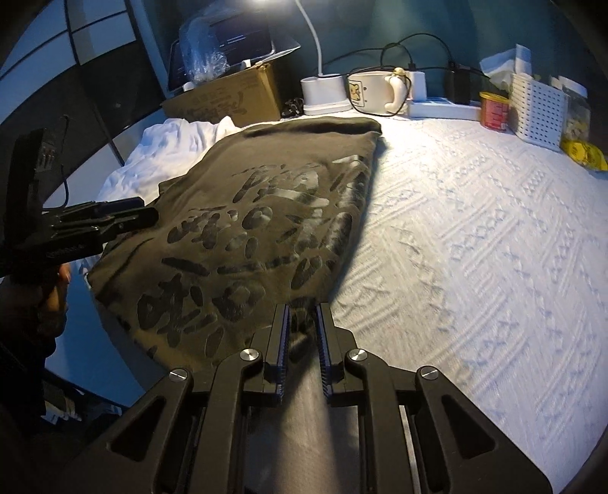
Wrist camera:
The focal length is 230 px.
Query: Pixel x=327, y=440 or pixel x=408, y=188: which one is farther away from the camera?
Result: pixel x=408, y=188
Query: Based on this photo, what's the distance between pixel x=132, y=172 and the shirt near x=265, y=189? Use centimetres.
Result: 29.4
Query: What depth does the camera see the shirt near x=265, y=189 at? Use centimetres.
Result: 21.0
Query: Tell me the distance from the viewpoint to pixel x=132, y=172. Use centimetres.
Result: 31.6
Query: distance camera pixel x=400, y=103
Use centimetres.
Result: 31.6
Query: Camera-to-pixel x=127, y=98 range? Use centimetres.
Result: 37.4
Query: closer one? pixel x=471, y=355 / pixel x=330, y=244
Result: pixel x=471, y=355
